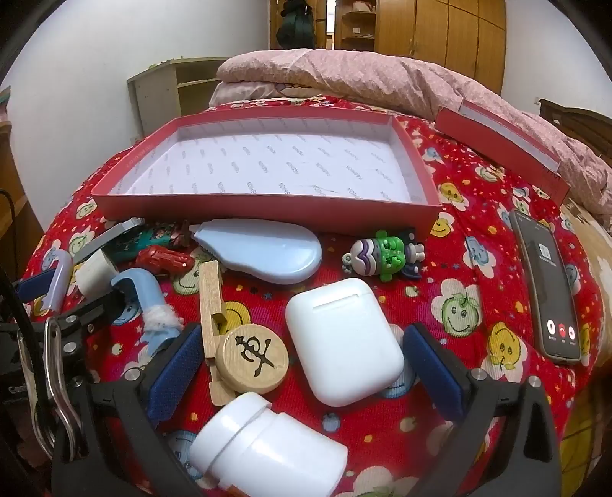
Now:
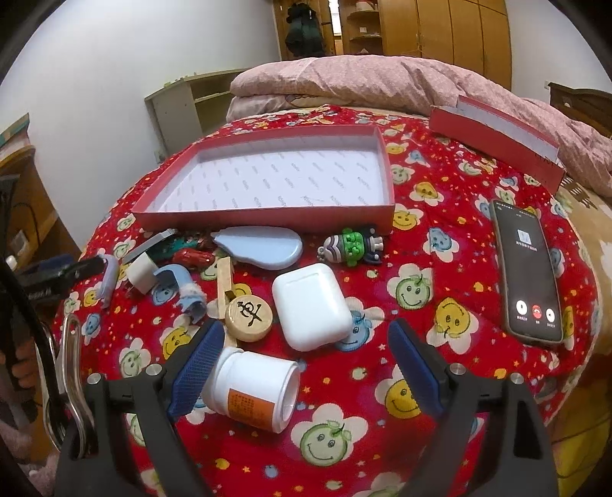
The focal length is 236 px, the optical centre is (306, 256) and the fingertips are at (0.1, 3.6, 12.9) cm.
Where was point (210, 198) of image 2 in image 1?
[190, 182]
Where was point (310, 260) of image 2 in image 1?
[333, 271]
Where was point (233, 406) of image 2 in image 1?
out of view
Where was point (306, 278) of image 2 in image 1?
[340, 301]
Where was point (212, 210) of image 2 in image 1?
[193, 194]
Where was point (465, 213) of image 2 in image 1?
[494, 222]
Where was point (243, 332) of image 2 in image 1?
[247, 386]
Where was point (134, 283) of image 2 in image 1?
[85, 292]
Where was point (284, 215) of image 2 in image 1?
[293, 206]
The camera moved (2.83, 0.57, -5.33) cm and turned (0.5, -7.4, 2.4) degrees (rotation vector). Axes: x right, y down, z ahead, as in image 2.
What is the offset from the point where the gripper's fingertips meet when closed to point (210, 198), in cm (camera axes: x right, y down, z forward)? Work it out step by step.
Same point in image 1: (190, 182)
Lens distortion: too large to triangulate
Depth by eye ≈ 25.6 cm
Right of the camera ≈ -11.3 cm
Down from the camera ≈ -6.8 cm
Offset = (right, down, depth) - fingertips = (-11.3, -6.8, 25.6) - (0.1, 3.6, 12.9) = (-11.4, -10.4, 12.7) cm
Between the fingers? no
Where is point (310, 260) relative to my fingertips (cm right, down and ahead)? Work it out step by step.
Same point in image 1: (333, 271)
Lens distortion: small
With the camera's turn undone = (333, 271) rotated by (-0.5, 7.4, -2.4) degrees = (365, 272)
Shift in x = 365 - 310 = 55 px
Pixels from centre = 365 - 306 = 59 px
Depth = (focal length × move right - pixels from centre × move ahead) / shift = (236 × 2.83 - 59 × (-5.33)) / 55 = (667.88 - (-314.47)) / 55 = 982.35 / 55 = 17.9 cm
Right of the camera = (x - centre x) × depth / focal length = (310 - 306) × 17.9 / 236 = 0.3 cm
Down from the camera = (y - centre y) × depth / focal length = (260 - 256) × 17.9 / 236 = 0.3 cm
Offset = (right, down, depth) - fingertips = (0.3, 0.3, 17.9) - (0.1, 3.6, 12.9) = (0.2, -3.3, 5.0) cm
Between the fingers? no
